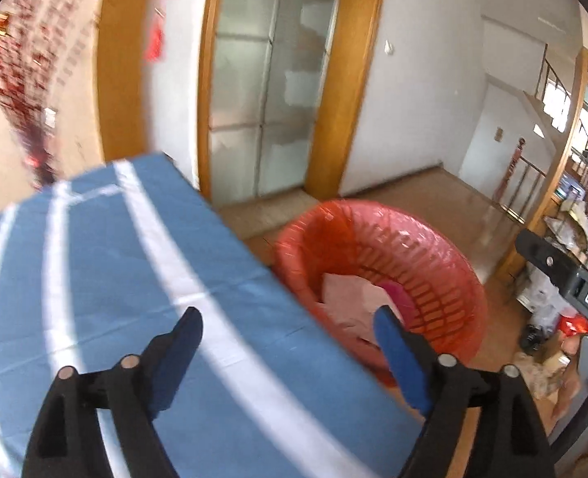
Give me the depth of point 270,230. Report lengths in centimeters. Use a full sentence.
The camera is separated from point 270,230 by 150.2 centimeters.

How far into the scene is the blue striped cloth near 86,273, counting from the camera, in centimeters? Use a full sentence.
In camera coordinates, the blue striped cloth near 86,273 has a depth of 18.8 centimeters.

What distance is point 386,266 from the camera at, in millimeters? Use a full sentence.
The distance between the lens and point 386,266 is 433 millimeters.

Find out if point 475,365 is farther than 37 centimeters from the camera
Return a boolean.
true

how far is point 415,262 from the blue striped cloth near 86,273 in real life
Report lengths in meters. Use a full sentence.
The straight-line distance between the blue striped cloth near 86,273 and point 415,262 is 0.465 meters.

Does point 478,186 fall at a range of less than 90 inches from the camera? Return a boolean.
false

